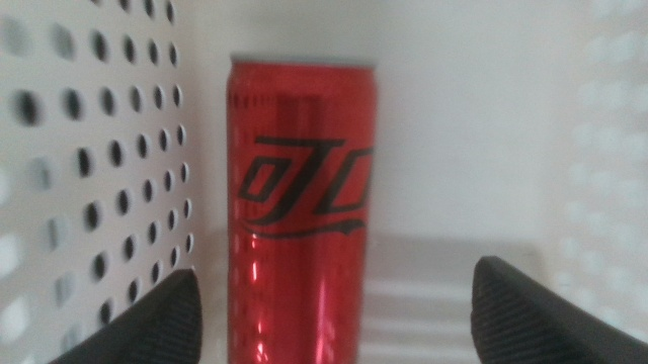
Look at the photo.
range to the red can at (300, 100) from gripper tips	69 mm
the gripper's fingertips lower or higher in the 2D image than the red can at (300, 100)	lower
